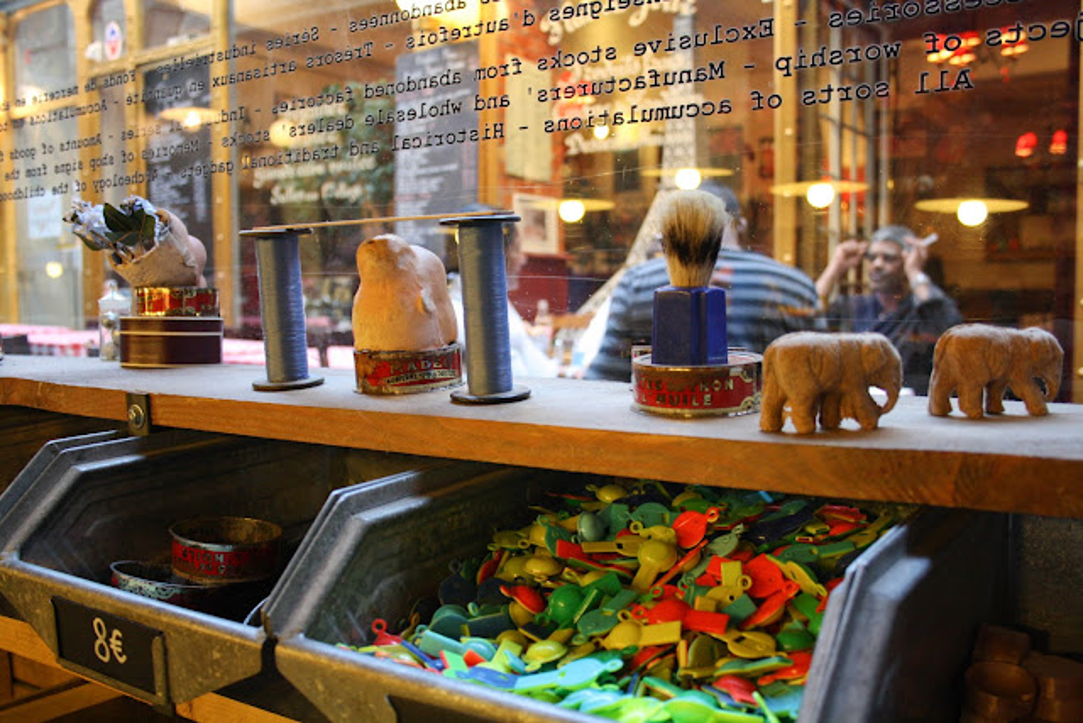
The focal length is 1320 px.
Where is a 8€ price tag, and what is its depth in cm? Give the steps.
Pixel: (105, 644)
Edge pixels: (53, 608), (153, 671)
Apparent size = √((153 - 53)² + (671 - 608)²) = 118 px
Real size ≈ 8.0 cm
Depth = focal length × real size / apparent size = 1320 × 8.0 / 118 = 89.5 cm
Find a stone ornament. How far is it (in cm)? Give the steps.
Pixel: (828, 380)
Edge pixels: (764, 390), (901, 368)
Apparent size = √((901 - 764)² + (390 - 368)²) = 139 px
Real size ≈ 8.2 cm
Depth = focal length × real size / apparent size = 1320 × 8.2 / 139 = 77.9 cm
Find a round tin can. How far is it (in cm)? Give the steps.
Pixel: (698, 386)
Edge pixels: (633, 388), (762, 383)
Apparent size = √((762 - 633)² + (388 - 383)²) = 129 px
Real size ≈ 8.3 cm
Depth = focal length × real size / apparent size = 1320 × 8.3 / 129 = 84.9 cm
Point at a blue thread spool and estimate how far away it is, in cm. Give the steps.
Pixel: (484, 310)
Edge pixels: (479, 217), (491, 403)
Apparent size = √((491 - 479)² + (403 - 217)²) = 186 px
Real size ≈ 13.2 cm
Depth = focal length × real size / apparent size = 1320 × 13.2 / 186 = 93.7 cm
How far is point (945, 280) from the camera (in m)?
1.254
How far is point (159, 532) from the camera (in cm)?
109.6
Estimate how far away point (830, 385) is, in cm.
77.6
